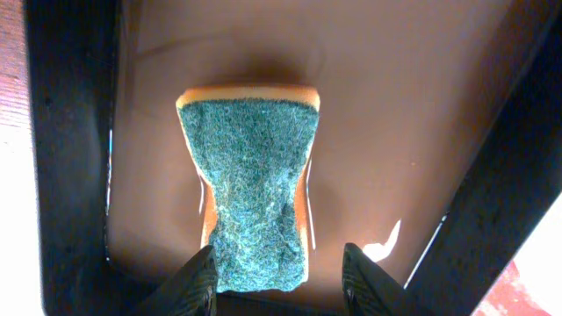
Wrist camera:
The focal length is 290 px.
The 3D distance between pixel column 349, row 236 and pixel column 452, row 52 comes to 102 millimeters.
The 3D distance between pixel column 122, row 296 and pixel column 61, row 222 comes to 65 millimeters.
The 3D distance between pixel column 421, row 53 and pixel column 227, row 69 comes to 83 millimeters.
